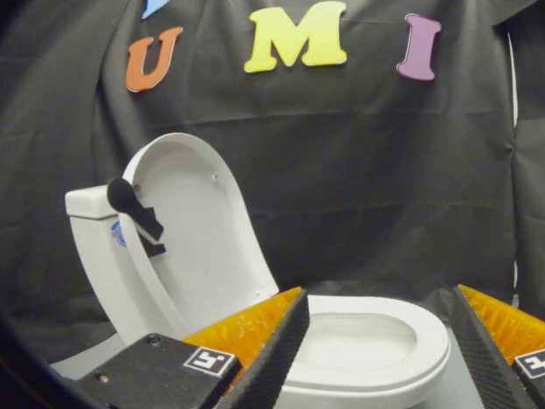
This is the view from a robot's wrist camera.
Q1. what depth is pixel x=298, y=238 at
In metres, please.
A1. 1.173

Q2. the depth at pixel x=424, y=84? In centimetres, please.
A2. 83.2

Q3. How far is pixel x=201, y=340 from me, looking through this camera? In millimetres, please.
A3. 113

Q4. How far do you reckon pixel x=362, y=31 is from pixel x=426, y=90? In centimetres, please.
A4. 36.6

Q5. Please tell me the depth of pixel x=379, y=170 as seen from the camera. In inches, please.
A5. 39.0

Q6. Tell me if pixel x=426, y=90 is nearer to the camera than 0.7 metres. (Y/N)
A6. N.

